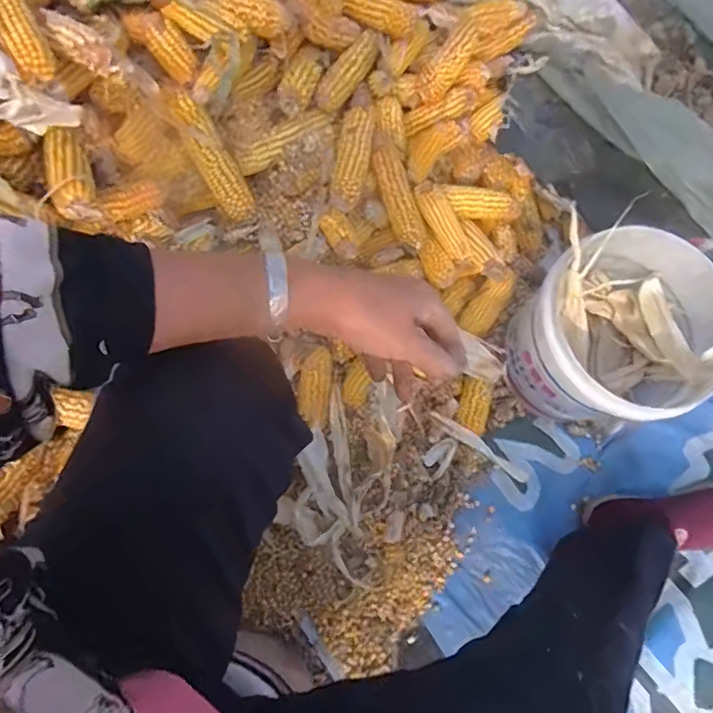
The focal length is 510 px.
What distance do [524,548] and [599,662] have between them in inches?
12.60

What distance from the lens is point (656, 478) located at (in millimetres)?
837

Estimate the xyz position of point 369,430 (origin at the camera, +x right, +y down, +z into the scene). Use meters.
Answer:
(0.019, 0.114, 0.789)

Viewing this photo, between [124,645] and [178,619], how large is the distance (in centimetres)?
4.2

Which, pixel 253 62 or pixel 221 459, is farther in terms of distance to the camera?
pixel 253 62

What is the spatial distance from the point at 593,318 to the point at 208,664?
732 millimetres

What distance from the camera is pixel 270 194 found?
2.668 ft

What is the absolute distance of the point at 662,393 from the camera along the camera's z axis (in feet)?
2.494

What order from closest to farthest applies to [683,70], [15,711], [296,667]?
[15,711] → [296,667] → [683,70]

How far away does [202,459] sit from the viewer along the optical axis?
0.434 metres

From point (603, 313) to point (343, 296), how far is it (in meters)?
0.648

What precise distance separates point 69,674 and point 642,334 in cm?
81.9

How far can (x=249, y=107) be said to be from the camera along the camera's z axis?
2.535 feet

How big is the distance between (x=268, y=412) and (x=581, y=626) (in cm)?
40.5

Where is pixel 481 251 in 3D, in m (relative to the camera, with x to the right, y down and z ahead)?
(0.209, -0.175, 0.866)

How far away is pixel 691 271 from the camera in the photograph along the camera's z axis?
0.743 m

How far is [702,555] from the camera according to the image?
2.655ft

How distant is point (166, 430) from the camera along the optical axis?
1.373 feet

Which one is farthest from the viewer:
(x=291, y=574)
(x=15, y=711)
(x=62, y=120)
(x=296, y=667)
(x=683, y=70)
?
(x=683, y=70)

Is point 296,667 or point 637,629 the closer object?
point 637,629

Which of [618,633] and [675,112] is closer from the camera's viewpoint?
[618,633]

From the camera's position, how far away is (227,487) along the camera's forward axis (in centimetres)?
44.4

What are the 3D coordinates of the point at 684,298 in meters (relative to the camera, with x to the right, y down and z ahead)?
(0.492, -0.087, 0.778)
